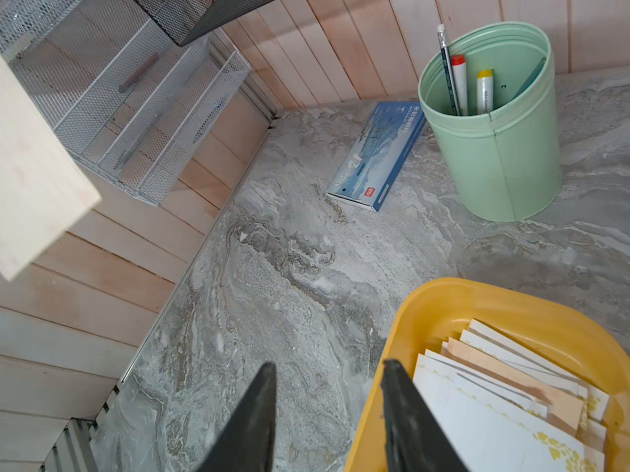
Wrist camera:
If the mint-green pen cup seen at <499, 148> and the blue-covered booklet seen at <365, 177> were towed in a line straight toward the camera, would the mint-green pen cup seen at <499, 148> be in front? yes
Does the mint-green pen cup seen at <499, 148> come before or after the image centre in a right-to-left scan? before
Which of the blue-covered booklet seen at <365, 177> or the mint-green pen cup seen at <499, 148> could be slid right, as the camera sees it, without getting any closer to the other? the mint-green pen cup
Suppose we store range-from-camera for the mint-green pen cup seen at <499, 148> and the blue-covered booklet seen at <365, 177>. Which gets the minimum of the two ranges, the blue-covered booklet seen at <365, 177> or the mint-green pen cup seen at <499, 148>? the mint-green pen cup
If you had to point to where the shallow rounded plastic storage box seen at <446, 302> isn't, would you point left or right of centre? left
